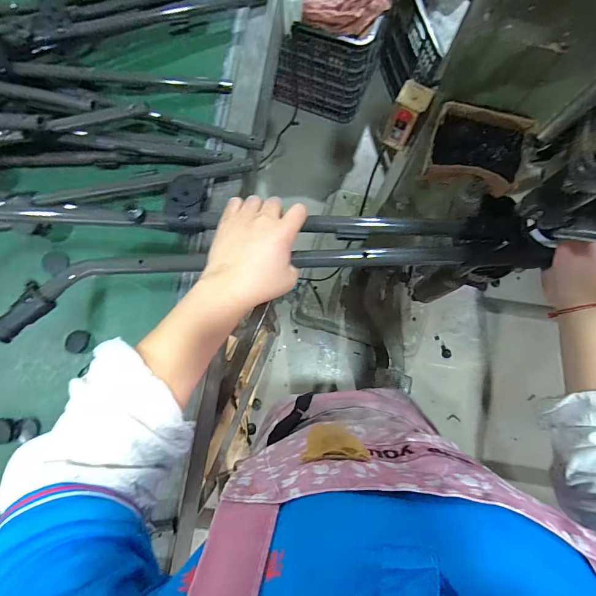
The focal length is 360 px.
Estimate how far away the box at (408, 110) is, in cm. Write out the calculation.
Opposite edges: (421, 84), (389, 147)
Actual size: about 12.2 cm
Size in the image = sqrt((421 - 389)^2 + (147 - 84)^2) = 71 px
Distance from the camera = focal length * actual size / size in the image = 360 * 12.2 / 71 = 61.9 cm
